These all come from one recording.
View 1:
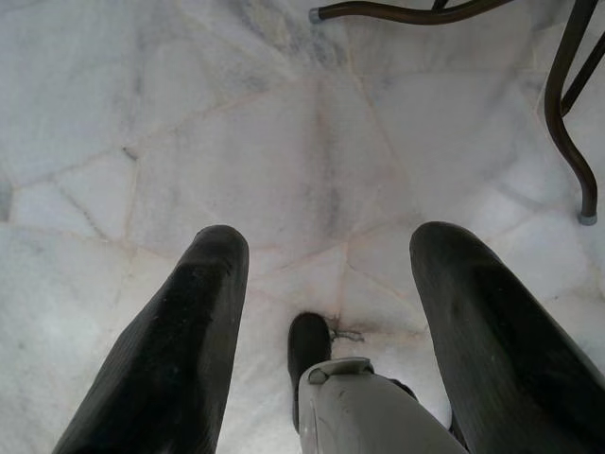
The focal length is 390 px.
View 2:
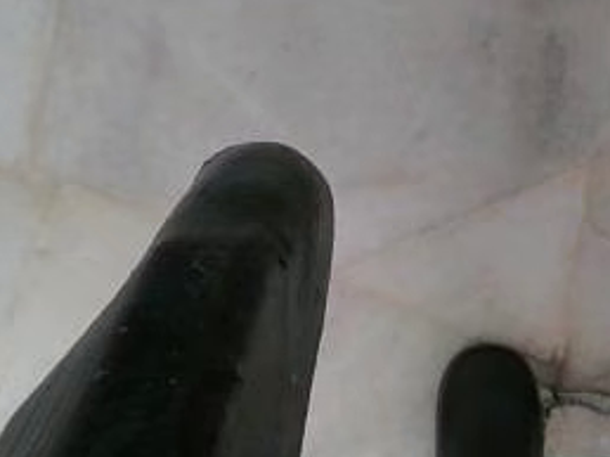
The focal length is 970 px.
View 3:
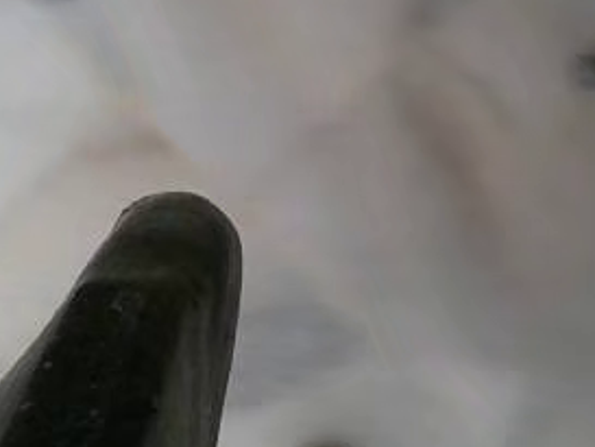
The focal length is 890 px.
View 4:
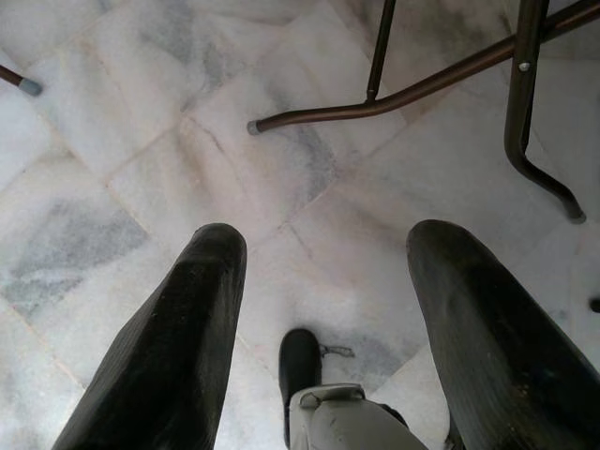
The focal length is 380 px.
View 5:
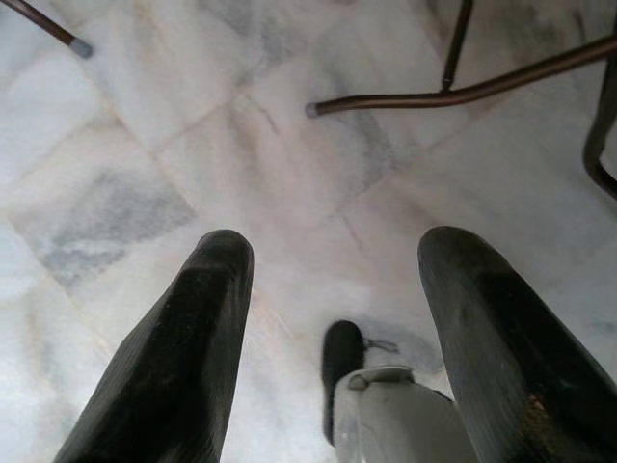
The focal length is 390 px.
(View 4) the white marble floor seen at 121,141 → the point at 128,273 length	24.5 cm.
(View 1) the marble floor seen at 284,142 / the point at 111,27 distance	38.2 cm.
